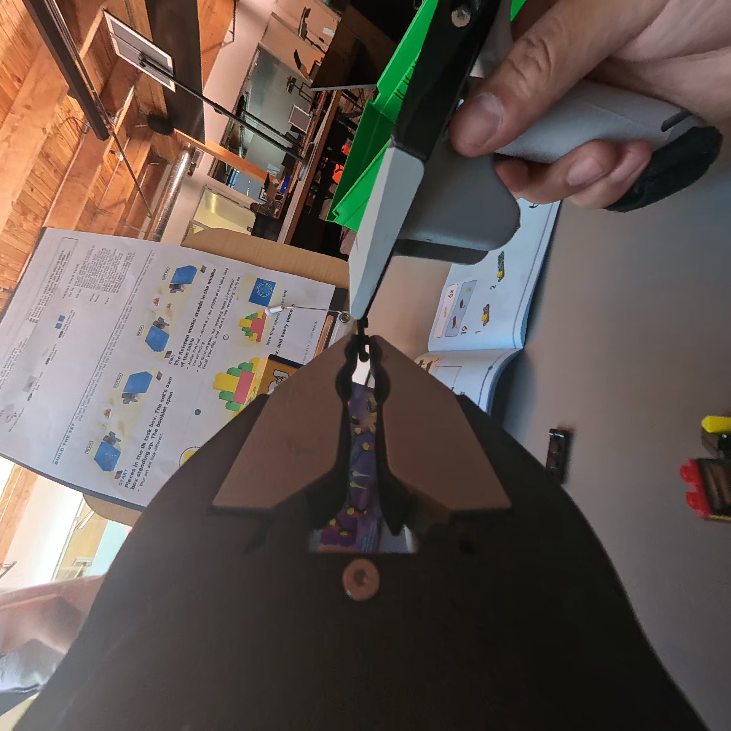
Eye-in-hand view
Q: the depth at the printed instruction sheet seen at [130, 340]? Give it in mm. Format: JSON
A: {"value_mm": 350}
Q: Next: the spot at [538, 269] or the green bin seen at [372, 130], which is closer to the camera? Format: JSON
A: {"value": "spot at [538, 269]"}
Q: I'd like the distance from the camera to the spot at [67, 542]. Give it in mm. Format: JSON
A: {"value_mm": 4345}
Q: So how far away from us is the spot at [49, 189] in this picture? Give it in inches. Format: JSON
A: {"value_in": 157.4}
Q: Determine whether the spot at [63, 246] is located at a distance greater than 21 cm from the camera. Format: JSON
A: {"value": true}
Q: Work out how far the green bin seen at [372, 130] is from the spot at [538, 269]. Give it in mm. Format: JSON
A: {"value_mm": 423}
